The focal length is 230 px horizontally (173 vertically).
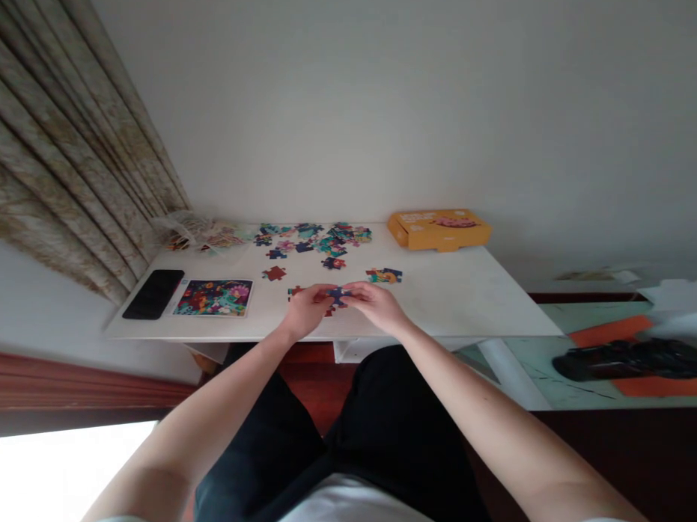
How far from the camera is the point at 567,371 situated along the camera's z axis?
2.471 ft

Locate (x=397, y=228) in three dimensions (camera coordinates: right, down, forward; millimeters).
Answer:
(126, -121, 693)

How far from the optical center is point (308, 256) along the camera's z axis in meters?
0.613

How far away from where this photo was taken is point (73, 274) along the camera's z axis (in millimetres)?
323

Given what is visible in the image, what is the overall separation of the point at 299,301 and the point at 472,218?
23.33 inches

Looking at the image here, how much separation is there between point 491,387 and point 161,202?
802 mm

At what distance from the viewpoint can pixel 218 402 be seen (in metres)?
0.257

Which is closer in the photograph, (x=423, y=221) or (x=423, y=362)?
(x=423, y=362)

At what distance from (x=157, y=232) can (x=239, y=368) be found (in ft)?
1.762

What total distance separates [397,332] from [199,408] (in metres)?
0.299

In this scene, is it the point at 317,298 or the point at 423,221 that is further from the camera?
the point at 423,221

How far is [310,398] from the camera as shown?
928 millimetres

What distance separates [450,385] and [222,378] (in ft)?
0.982

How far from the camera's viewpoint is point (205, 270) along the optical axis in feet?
1.733

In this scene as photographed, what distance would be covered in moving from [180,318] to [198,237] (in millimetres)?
276

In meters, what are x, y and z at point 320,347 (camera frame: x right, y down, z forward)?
(-0.147, 0.562, 1.133)

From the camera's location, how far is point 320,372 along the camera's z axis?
40.14 inches

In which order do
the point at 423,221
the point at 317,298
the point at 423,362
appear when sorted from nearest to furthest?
the point at 423,362 < the point at 317,298 < the point at 423,221

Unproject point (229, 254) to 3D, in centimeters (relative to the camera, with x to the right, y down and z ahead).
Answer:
(-32.2, -2.2, 57.8)

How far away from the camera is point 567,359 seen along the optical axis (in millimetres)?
740

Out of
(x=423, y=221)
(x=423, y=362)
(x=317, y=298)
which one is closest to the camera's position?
(x=423, y=362)

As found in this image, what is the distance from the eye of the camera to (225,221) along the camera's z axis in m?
0.630
